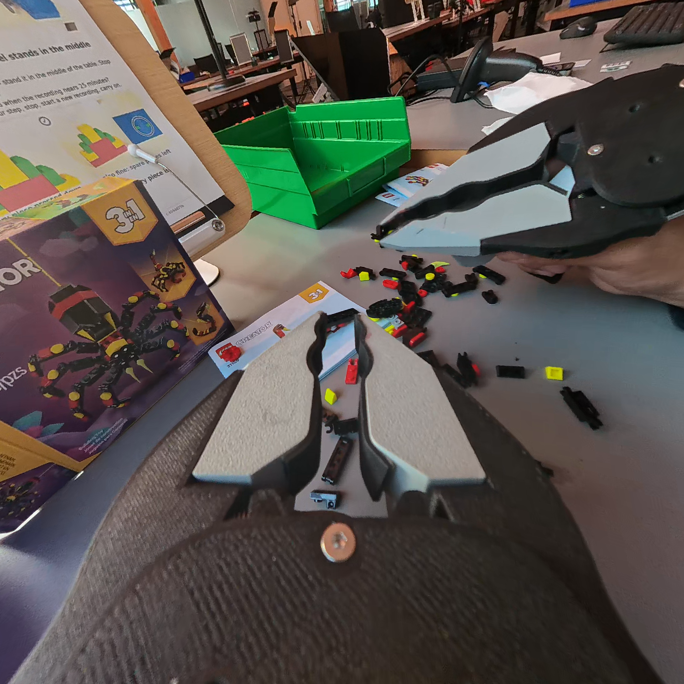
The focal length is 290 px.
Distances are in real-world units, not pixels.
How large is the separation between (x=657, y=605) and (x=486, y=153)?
0.227 meters

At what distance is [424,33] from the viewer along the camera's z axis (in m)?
2.746

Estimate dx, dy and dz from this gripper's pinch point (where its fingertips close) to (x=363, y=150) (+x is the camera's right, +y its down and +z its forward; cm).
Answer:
(3.7, -31.2, 33.8)

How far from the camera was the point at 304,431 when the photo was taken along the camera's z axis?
0.243ft

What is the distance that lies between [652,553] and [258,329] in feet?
0.935

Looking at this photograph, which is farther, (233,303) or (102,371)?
(233,303)

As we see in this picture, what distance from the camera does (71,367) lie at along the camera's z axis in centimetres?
18.4

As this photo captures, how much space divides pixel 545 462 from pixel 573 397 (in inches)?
1.76

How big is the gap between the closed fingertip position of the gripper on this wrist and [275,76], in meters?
2.145

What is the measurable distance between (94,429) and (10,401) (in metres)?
0.051

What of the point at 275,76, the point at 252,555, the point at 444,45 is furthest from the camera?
the point at 444,45

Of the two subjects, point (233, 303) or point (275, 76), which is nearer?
point (233, 303)

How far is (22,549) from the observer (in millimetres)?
178

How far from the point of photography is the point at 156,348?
22.5 centimetres

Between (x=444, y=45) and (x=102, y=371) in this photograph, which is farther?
(x=444, y=45)

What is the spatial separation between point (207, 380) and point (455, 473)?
0.757 ft

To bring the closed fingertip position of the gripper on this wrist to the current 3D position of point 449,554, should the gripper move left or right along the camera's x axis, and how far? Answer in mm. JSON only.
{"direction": "right", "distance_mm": 18}

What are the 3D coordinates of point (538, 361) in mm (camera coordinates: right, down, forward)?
(138, 13, 201)

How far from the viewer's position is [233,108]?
1.660m

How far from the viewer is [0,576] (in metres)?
0.170

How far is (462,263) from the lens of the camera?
204 millimetres

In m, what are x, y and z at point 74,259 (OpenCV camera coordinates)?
(-0.158, -0.049, 0.170)

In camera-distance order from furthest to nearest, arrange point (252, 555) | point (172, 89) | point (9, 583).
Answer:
point (172, 89)
point (9, 583)
point (252, 555)

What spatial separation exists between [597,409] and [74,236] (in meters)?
0.325

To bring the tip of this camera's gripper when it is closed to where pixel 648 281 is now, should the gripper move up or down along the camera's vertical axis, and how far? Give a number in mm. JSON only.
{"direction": "up", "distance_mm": 21}

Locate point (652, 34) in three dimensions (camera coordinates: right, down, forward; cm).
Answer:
(65.4, -64.8, 60.4)

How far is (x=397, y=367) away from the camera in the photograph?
0.096 meters
